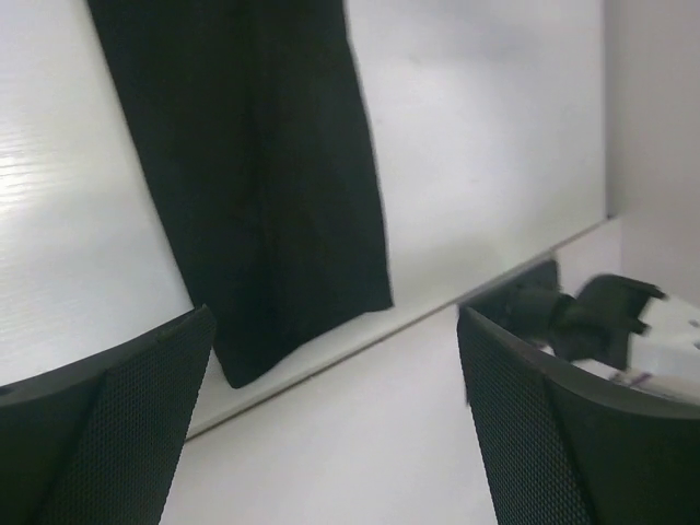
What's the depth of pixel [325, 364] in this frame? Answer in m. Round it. 0.37 metres
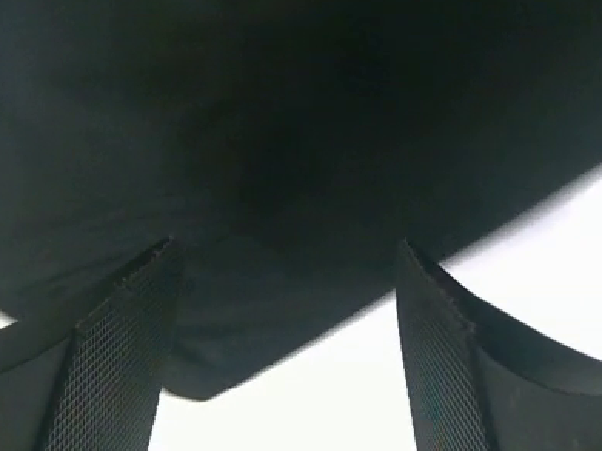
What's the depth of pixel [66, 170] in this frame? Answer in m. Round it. 0.21 metres
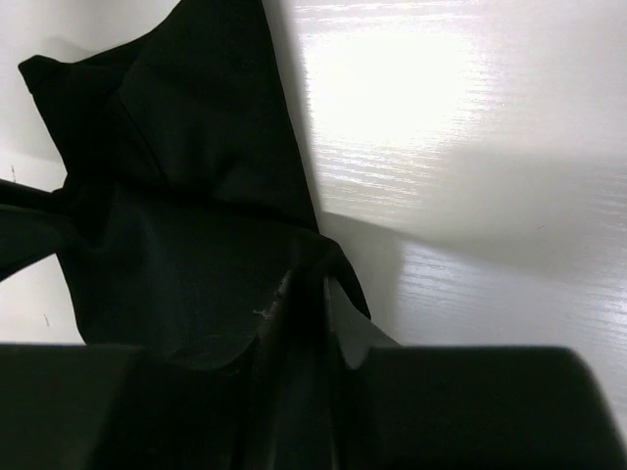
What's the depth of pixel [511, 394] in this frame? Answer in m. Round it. 0.03 metres
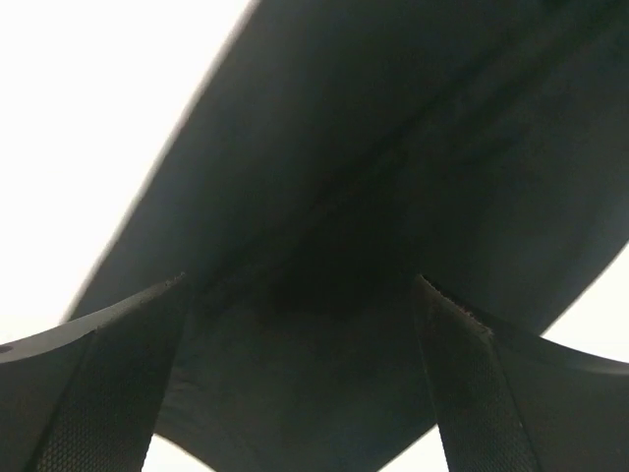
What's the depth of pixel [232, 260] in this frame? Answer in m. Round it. 0.19 metres
